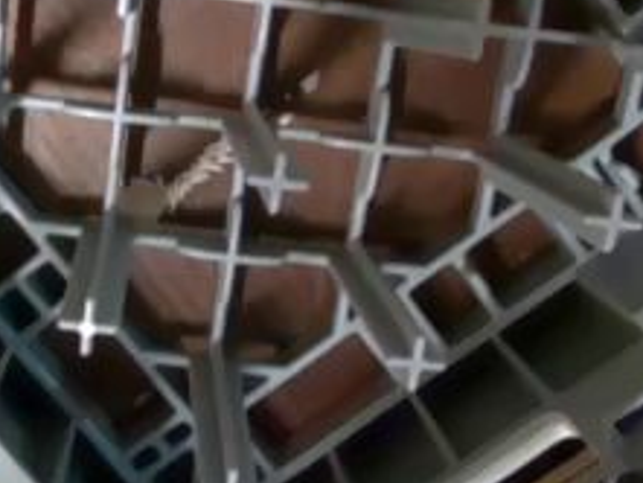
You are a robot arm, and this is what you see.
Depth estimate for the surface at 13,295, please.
Approx. 282 mm

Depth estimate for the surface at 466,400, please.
Approx. 297 mm

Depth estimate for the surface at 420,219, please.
Approx. 304 mm

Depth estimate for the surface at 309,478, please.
Approx. 305 mm

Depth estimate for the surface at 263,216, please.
Approx. 295 mm

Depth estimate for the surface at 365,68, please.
Approx. 289 mm

